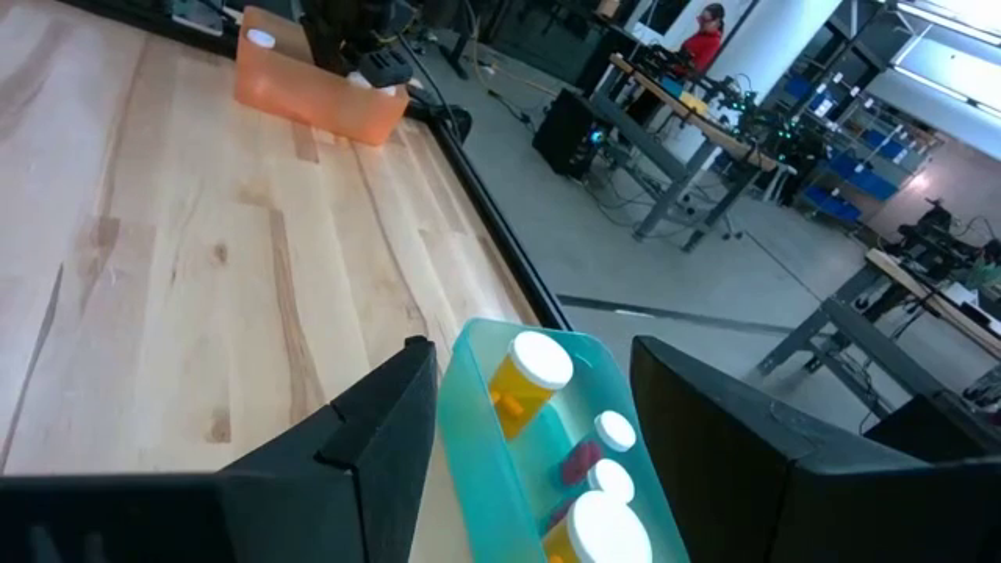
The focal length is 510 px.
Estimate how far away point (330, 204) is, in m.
0.472
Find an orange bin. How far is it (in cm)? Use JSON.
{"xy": [287, 86], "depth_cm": 53.4}
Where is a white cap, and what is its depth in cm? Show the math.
Location: (540, 358)
Edges: (517, 336), (565, 383)
Size in pixels = √((565 − 517)² + (383 − 336)²) = 67 px
Real size ≈ 4.4 cm
Distance = focal length × real size / size in pixels = 510 × 4.4 / 67 = 33.5 cm
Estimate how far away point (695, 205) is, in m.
3.889
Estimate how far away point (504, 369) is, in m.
0.344
